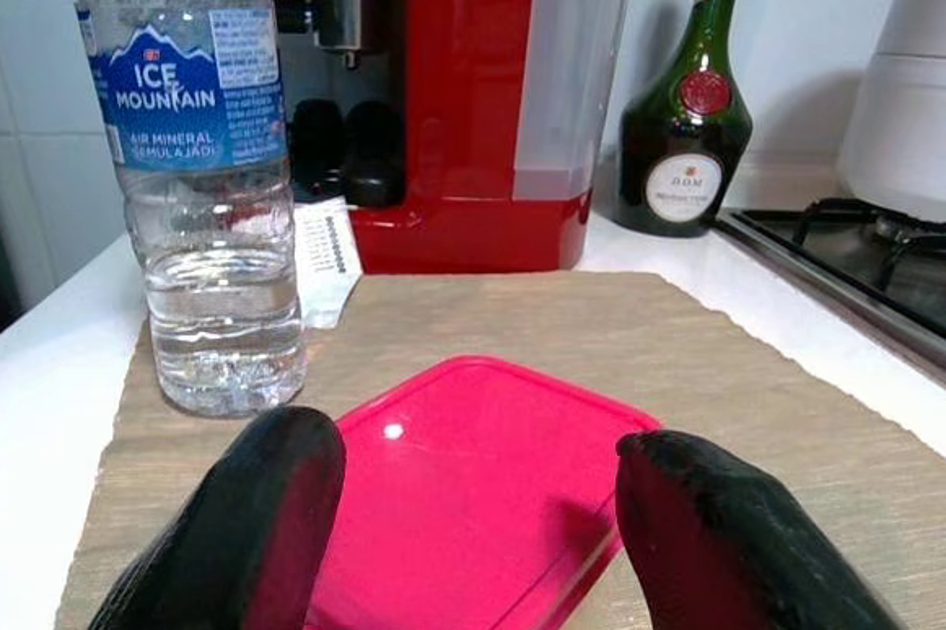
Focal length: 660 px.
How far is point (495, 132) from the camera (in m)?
0.39
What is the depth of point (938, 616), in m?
0.19
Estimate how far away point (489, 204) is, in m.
0.41
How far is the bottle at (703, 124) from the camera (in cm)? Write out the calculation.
Physical size ≈ 9.0 cm
Edge pixels: (640, 96), (746, 143)
Size in the image = √((746 − 640)² + (143 − 96)²) = 116 px
Depth = focal length × physical size / size in the image = 660 × 9.0 / 116 = 51.2 cm
